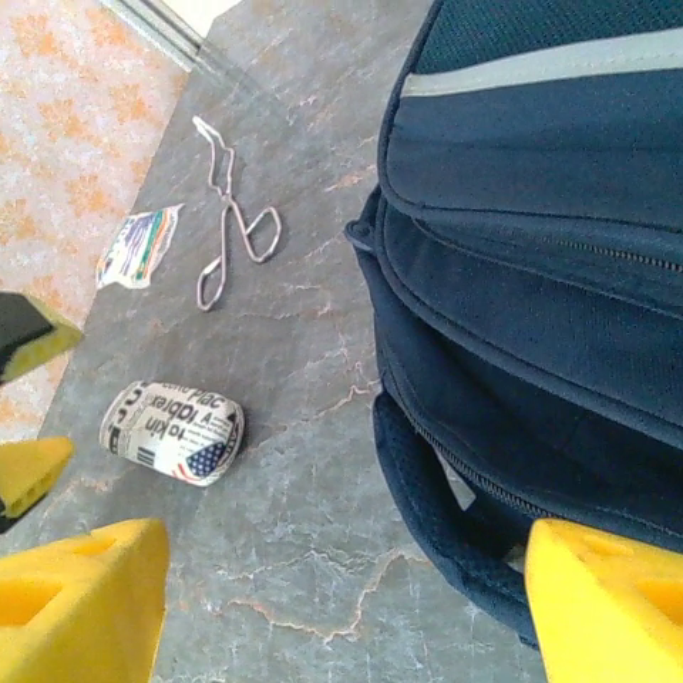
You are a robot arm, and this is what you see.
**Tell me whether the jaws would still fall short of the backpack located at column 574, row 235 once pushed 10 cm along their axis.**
no

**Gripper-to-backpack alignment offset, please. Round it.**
right: 6 cm and up: 3 cm

